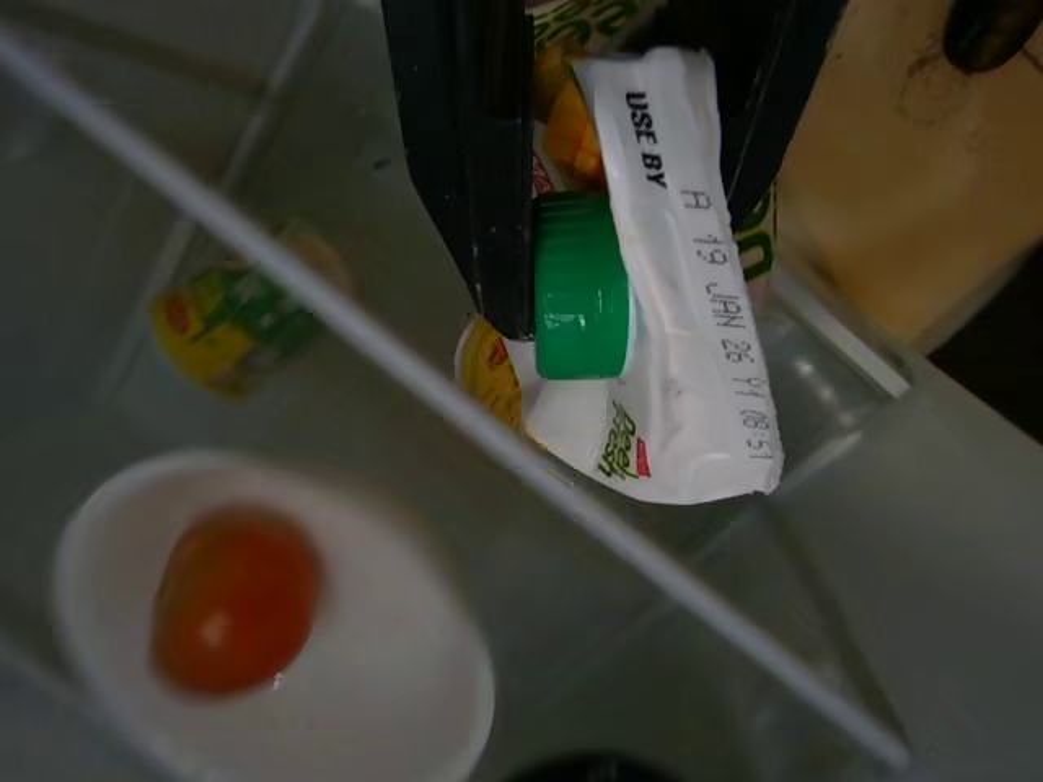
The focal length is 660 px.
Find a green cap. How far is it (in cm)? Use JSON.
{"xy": [579, 311], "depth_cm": 8.4}
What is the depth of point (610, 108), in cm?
7.0
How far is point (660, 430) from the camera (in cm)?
8.7
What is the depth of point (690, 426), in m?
0.085
